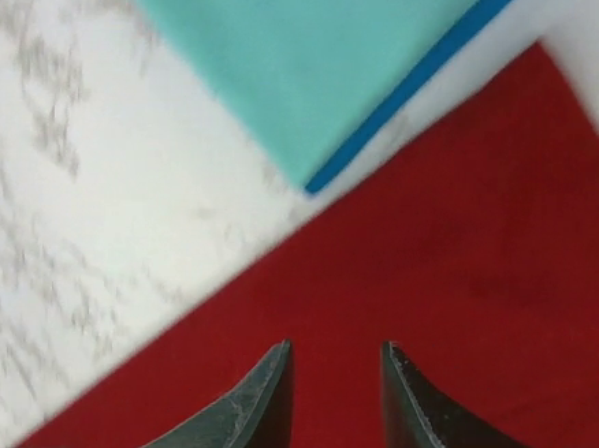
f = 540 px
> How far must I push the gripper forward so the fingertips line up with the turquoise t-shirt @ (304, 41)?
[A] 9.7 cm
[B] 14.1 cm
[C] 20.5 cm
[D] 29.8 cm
[B]
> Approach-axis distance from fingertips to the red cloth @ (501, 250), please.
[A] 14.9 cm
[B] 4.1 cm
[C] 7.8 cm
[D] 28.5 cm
[C]
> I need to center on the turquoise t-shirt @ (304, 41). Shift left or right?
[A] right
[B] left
[B]
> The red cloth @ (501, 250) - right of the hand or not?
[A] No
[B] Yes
[B]
